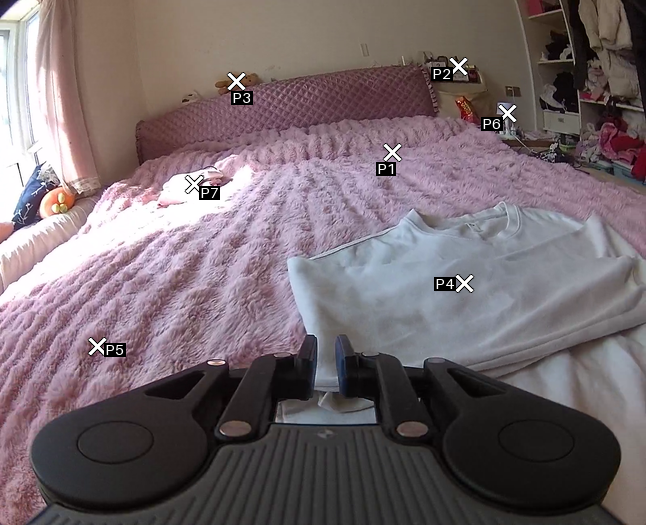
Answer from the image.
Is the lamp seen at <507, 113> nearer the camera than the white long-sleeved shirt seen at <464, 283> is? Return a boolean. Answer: false
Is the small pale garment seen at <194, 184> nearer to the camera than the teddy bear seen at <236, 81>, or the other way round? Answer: the small pale garment
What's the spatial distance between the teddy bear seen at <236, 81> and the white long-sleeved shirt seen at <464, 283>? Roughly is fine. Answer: 221 centimeters
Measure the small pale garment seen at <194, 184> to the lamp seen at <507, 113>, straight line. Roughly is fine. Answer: 158 centimeters
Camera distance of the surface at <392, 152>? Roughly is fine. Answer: 131 centimeters
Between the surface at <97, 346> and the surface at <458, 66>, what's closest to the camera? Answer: the surface at <97, 346>
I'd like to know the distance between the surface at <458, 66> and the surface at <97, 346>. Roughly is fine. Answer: 250 centimeters
